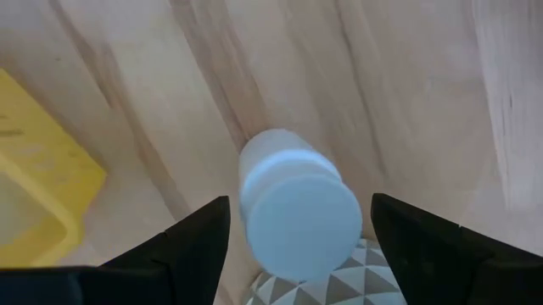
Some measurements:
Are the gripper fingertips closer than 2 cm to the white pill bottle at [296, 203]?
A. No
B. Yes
A.
